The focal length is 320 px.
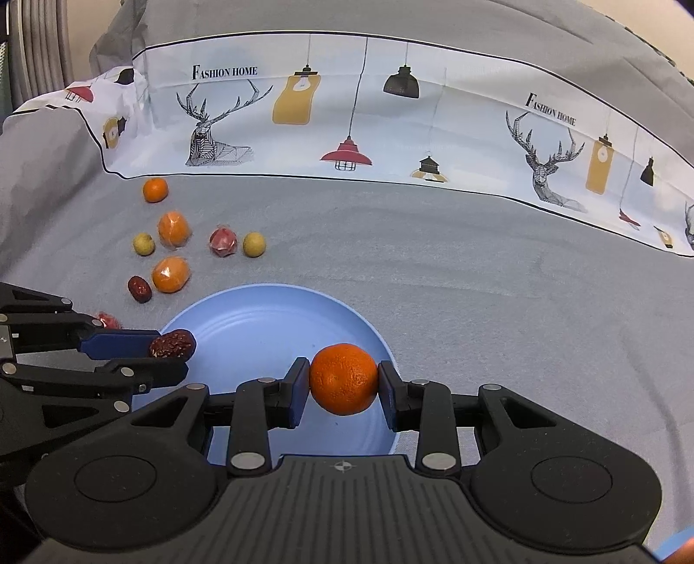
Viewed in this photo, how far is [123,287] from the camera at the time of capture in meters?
0.294

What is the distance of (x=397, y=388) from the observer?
0.352 feet

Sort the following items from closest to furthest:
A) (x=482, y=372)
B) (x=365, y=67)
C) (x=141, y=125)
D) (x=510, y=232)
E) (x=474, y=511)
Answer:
(x=474, y=511) < (x=482, y=372) < (x=510, y=232) < (x=365, y=67) < (x=141, y=125)

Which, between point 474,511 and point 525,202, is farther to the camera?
point 525,202

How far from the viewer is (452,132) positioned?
0.486 m

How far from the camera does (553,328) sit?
29.4cm

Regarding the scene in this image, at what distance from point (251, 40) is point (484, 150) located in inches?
18.00

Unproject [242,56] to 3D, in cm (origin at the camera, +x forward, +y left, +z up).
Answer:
(44.7, 17.7, 41.7)

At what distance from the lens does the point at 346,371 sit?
131 mm

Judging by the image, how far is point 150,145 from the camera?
504 millimetres

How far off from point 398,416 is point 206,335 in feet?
0.695

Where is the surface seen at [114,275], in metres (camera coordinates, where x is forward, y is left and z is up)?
(0.304, 0.258, 0.020)

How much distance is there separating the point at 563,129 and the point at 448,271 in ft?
1.428

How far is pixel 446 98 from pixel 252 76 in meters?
0.339

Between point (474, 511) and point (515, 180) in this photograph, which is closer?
point (474, 511)

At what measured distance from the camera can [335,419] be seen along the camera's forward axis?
223 millimetres

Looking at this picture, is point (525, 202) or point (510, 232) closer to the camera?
point (510, 232)

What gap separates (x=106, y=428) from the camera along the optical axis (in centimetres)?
5.8

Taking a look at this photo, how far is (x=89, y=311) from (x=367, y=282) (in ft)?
0.973

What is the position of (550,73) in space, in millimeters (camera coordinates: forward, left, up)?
(400, -375, 395)

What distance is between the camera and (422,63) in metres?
0.430

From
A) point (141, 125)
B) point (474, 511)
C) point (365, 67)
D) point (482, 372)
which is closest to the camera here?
point (474, 511)

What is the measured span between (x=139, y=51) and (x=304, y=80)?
37.5 centimetres
